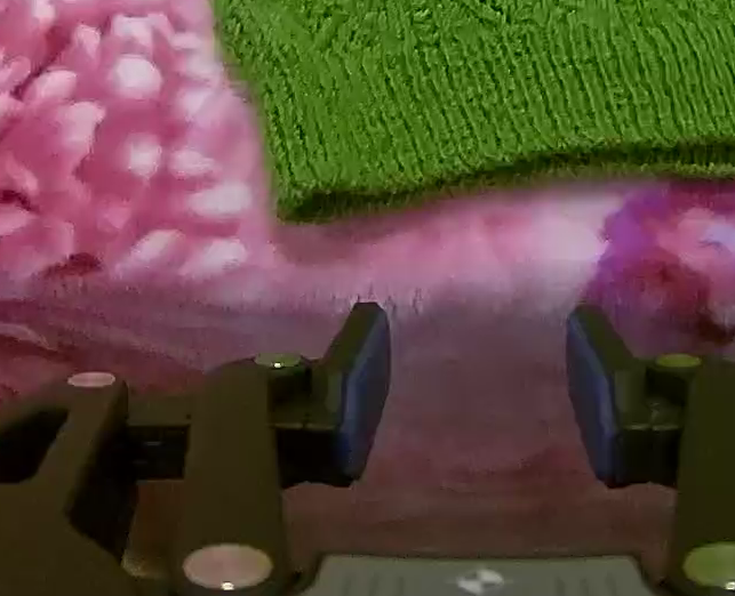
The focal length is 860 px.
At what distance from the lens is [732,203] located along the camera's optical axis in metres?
0.25

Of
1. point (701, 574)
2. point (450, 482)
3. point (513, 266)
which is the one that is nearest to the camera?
point (701, 574)

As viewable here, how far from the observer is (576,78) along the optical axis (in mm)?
251

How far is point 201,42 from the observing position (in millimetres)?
281

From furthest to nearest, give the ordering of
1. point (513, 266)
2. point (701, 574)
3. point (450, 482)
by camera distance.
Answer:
1. point (450, 482)
2. point (513, 266)
3. point (701, 574)

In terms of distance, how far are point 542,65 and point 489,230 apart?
55mm

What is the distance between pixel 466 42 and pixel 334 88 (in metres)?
0.05

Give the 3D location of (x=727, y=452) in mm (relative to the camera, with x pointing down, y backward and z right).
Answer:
(17, -80, 36)

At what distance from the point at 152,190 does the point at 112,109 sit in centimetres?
3.5

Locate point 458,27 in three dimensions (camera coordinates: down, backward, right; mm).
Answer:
(-87, -263, 29)

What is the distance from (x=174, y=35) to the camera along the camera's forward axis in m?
0.28

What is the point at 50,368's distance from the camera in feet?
0.95

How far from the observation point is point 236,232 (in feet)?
0.84

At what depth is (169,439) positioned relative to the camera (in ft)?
0.31

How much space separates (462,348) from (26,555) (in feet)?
0.65

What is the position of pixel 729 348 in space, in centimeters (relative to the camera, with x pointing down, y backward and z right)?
(1.9, -25.1, 11.2)

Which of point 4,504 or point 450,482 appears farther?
point 450,482

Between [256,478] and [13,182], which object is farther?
[13,182]

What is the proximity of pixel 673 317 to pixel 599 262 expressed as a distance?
29 mm

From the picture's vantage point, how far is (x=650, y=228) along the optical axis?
0.25 m

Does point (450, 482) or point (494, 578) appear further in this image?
point (450, 482)

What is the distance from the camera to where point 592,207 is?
0.823 ft
